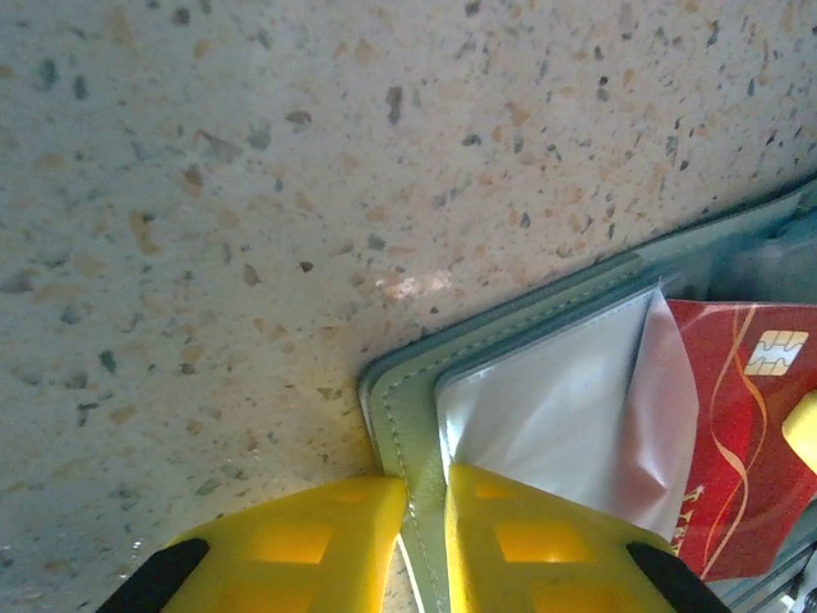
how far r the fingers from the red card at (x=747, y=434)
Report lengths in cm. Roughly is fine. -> 7
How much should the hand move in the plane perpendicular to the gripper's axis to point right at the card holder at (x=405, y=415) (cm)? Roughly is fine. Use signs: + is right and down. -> 0, -2
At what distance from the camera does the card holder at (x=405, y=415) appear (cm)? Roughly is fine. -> 8
